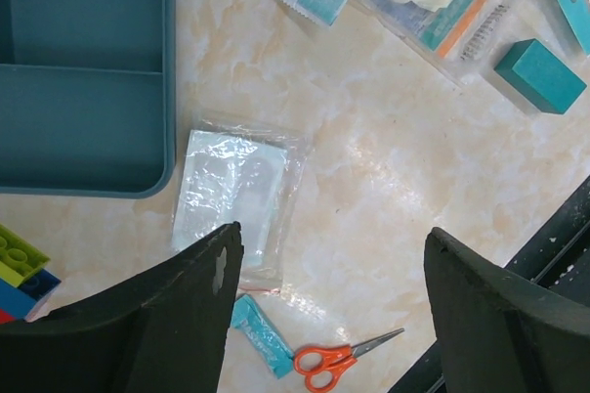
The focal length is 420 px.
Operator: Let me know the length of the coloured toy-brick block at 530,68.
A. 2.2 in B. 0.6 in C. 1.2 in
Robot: A
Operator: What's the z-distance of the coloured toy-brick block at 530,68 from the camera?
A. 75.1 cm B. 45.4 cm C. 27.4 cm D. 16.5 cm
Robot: C
